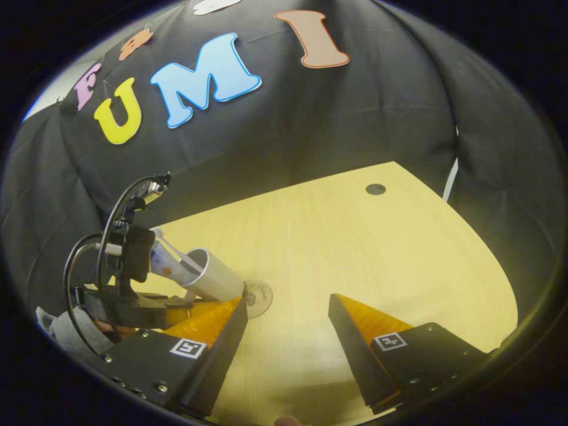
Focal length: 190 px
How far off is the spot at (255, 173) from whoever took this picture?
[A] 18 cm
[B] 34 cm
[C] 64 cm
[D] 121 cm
[C]
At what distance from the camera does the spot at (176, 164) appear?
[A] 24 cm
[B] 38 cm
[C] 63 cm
[C]
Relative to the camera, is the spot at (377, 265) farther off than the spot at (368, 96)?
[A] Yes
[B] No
[B]
